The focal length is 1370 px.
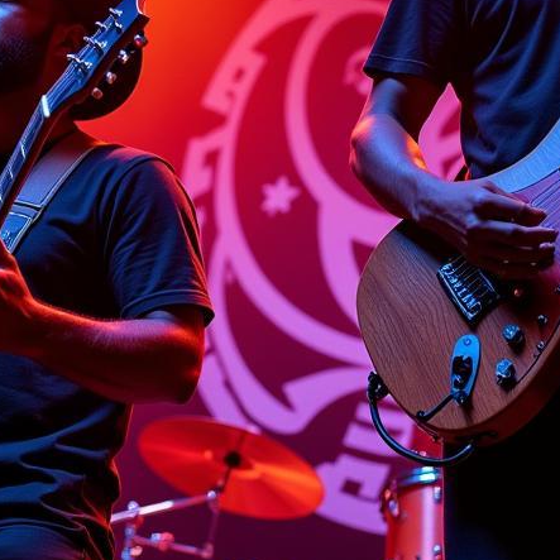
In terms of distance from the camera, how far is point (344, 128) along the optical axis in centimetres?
652

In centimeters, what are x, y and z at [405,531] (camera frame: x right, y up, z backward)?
(47, -94, -519)

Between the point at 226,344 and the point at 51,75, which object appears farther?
the point at 226,344

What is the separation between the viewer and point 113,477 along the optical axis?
264cm

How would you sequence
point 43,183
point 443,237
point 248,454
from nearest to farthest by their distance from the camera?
point 443,237, point 43,183, point 248,454

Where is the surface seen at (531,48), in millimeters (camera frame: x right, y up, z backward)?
(466, 428, -2524)

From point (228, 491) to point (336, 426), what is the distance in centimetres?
67

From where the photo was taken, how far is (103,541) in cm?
257

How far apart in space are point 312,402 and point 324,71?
1605 mm

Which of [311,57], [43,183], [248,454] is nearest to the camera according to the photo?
[43,183]

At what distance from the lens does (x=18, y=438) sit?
257 centimetres

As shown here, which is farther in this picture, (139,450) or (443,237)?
(139,450)

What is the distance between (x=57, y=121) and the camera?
2614mm

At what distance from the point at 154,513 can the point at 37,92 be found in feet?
10.9

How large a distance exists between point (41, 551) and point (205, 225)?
171 inches

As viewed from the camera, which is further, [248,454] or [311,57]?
[311,57]

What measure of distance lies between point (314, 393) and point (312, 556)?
28.1 inches

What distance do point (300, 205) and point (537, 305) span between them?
4.33 meters

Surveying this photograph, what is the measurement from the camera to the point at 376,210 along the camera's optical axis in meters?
6.39

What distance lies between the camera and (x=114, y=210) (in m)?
2.78

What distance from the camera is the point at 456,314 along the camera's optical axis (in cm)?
230

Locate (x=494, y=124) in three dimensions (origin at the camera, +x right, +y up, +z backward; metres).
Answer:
(0.40, 0.29, -2.52)

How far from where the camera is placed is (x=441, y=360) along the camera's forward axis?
7.49ft
